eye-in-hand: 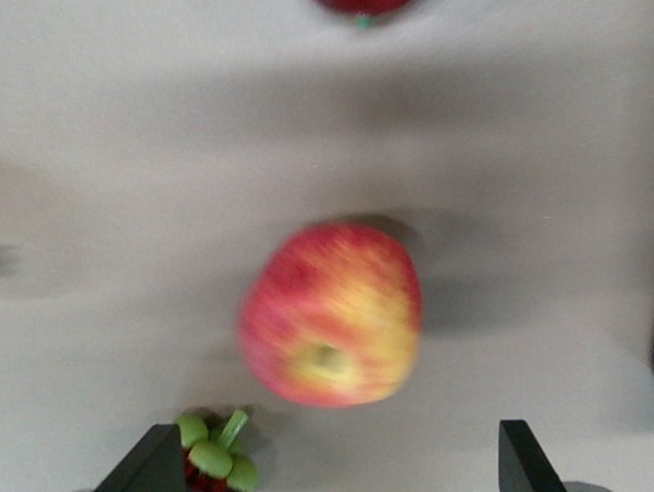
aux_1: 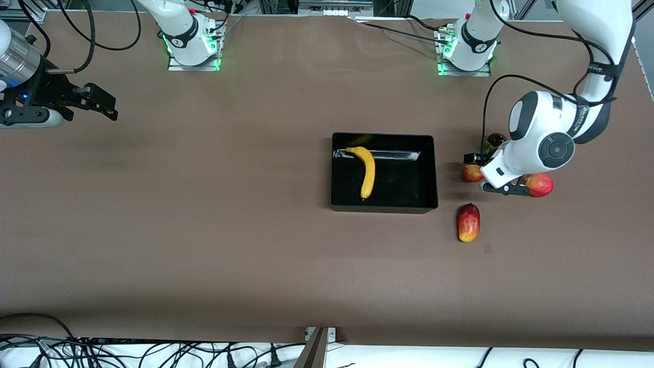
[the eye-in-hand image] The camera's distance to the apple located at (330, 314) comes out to 0.194 meters.
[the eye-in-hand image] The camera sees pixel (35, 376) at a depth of 0.300 meters.
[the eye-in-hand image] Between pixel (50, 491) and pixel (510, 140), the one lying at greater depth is pixel (50, 491).
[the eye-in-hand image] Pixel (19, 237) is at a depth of 0.261 meters.
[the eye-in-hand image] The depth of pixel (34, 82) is 0.228 meters.
